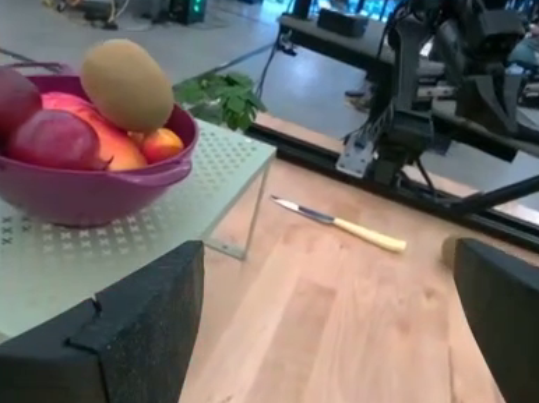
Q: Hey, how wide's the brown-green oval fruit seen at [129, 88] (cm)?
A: ~4.9 cm
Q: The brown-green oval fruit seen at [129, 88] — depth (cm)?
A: ~29.5 cm
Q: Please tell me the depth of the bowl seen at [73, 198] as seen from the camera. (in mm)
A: ~252 mm
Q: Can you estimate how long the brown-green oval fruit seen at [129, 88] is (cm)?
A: ~6.9 cm
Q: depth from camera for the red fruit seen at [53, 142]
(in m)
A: ~0.244 m
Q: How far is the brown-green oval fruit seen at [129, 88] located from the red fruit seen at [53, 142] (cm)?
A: ~6.8 cm
